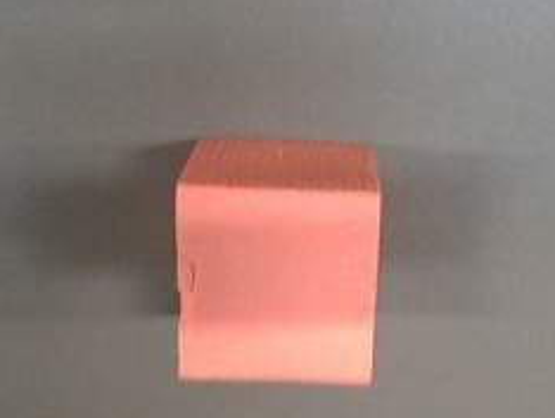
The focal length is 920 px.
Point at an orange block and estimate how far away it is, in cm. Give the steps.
Position in the image: (273, 262)
Edge pixels: (176, 261), (380, 261)
Apparent span = 380 − 176 = 204 px
True span ≈ 6.0 cm
Distance = focal length × true span ÷ apparent span = 920 × 6.0 ÷ 204 = 27.1 cm
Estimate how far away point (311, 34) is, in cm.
30.9
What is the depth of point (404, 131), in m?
0.319
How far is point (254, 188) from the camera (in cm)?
26.8
